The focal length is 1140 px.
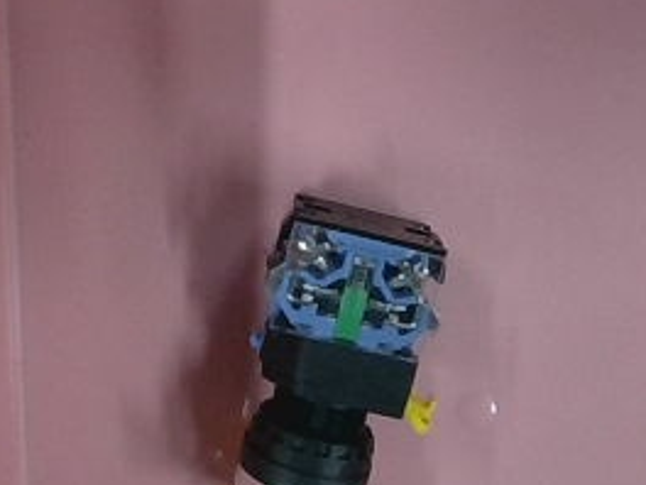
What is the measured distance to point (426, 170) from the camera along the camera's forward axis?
24.2 centimetres

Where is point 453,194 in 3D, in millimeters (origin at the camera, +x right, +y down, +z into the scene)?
(28, -10, 243)

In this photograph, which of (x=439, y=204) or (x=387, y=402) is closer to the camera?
(x=387, y=402)

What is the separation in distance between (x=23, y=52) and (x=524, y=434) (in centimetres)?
13.8

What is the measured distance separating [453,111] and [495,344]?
53 millimetres

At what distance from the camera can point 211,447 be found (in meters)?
0.26

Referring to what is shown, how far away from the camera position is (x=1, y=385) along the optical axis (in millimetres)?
251

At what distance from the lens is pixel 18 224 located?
0.796ft

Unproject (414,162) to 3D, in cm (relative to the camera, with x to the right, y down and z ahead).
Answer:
(1.9, -1.7, 24.1)

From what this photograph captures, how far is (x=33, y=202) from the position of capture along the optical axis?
0.792 feet

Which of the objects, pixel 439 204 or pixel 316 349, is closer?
pixel 316 349

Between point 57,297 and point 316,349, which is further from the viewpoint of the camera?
point 57,297

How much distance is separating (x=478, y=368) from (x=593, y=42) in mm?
74

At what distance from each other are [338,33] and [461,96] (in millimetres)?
29

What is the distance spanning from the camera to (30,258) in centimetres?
24.5

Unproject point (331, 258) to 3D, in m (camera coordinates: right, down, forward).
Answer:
(0.002, 0.003, 0.218)

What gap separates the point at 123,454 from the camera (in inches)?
10.20

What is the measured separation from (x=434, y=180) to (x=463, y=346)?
0.126 ft

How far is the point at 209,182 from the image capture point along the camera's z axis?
0.791ft

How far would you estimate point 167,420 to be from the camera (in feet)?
0.84

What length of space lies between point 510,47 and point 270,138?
0.173 ft
